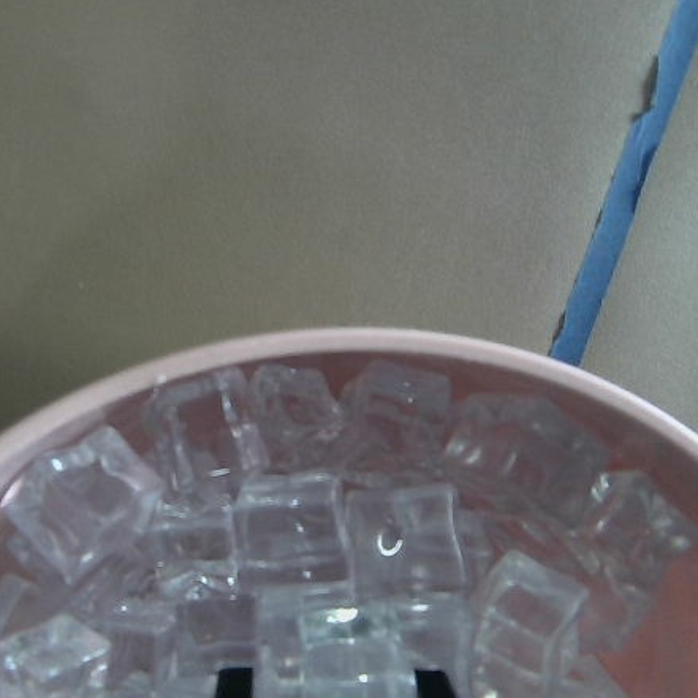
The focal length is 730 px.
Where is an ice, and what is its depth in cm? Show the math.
Pixel: (83, 500)
Endpoints: (43, 454), (124, 543)
Span in pixels = √((124 − 43)² + (543 − 454)²) = 120 px
Physical span ≈ 2.7 cm
Depth = focal length × physical span / span in pixels = 730 × 2.7 / 120 = 16.4 cm
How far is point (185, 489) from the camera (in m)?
0.165
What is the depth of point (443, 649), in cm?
16.0
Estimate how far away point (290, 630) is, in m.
0.151
